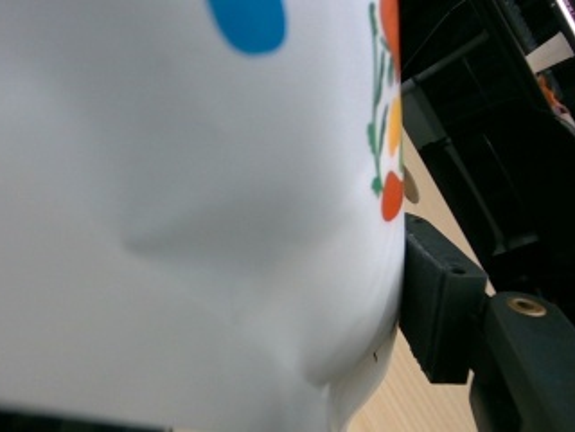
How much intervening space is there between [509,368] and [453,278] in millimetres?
18

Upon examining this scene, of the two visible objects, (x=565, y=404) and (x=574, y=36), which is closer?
(x=565, y=404)

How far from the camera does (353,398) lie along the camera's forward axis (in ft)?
0.285

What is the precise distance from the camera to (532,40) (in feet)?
4.812

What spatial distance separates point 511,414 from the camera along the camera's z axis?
0.065 metres

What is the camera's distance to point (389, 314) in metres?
0.086

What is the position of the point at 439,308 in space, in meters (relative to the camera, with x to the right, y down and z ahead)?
(0.029, 0.018, 0.076)

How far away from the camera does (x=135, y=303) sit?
0.156 ft

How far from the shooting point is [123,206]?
1.82 inches

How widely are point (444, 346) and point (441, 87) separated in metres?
1.735

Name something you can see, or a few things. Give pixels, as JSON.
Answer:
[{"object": "pouch", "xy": [133, 200]}]

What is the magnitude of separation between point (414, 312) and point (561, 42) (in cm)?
177.1

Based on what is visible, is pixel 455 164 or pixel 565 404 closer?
pixel 565 404

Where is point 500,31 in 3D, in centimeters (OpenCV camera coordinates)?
(73.0, -63.4, 136.4)

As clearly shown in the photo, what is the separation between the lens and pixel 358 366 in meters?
0.084

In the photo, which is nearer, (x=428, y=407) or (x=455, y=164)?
(x=428, y=407)

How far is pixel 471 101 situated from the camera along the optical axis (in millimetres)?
1570
